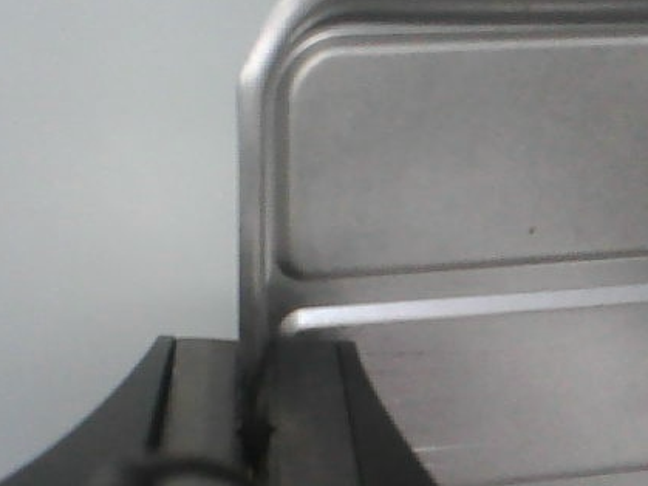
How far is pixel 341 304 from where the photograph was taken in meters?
0.13

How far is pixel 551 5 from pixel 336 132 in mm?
38

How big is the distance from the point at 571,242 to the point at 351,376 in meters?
0.05

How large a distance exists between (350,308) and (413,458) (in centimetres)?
4.0

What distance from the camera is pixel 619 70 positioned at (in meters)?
0.13

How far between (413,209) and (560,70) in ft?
0.10

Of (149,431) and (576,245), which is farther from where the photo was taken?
(576,245)

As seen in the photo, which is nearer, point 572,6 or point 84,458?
point 84,458

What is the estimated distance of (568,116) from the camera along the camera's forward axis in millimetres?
131

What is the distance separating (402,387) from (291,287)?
0.096ft

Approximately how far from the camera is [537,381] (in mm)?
144

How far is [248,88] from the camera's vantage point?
110mm

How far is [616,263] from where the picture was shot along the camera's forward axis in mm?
141

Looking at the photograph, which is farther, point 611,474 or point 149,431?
point 611,474

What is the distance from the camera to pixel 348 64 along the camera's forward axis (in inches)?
4.53

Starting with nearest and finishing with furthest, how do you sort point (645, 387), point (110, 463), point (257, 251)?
1. point (110, 463)
2. point (257, 251)
3. point (645, 387)

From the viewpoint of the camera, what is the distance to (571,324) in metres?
0.14

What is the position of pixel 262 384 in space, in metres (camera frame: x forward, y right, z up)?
(0.109, -0.009, -0.020)

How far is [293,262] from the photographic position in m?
0.12

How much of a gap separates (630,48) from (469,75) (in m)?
0.03

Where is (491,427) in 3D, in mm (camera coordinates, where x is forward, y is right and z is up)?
(146, 30, -34)

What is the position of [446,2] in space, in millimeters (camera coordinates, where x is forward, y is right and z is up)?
(114, 18, 35)

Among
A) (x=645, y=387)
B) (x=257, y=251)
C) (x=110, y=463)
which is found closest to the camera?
(x=110, y=463)
